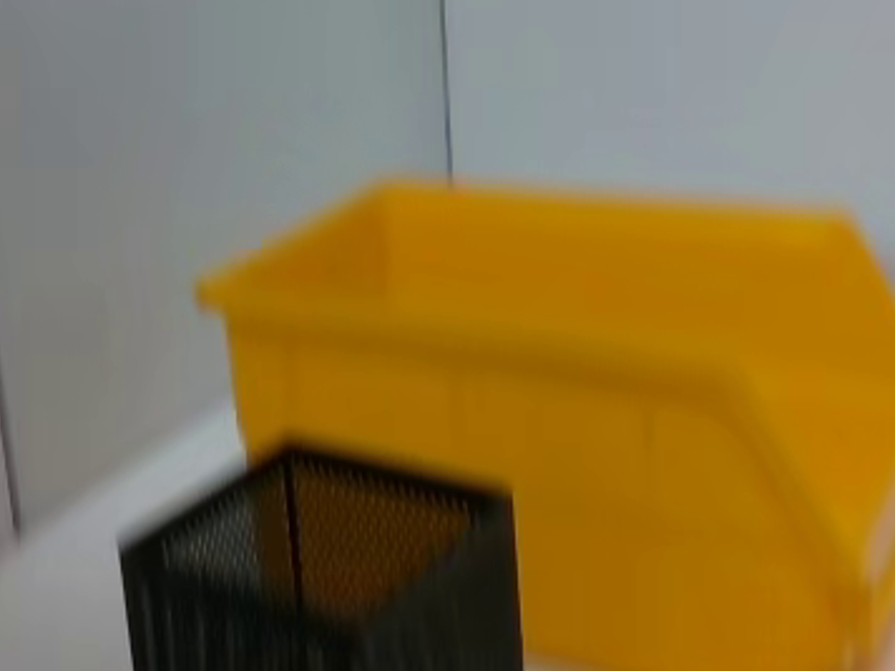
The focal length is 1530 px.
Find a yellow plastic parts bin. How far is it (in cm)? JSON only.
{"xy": [700, 390], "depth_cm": 43.2}
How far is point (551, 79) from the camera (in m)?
0.880
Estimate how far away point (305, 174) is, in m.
0.784
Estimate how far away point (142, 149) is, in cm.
66.9
